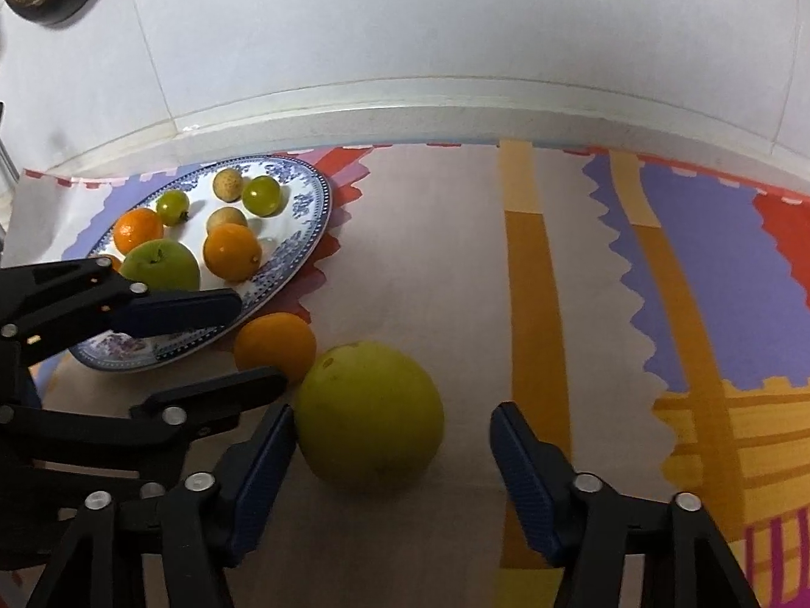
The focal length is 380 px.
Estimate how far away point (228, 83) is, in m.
0.266
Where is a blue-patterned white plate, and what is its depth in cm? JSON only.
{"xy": [288, 237], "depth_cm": 21.1}
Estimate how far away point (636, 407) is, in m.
0.129
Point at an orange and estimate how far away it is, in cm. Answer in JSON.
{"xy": [230, 251], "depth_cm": 18.7}
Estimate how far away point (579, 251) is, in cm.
19.0
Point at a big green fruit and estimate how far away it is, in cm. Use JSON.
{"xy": [166, 265], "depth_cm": 16.2}
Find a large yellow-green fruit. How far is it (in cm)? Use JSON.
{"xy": [369, 408], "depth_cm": 10.0}
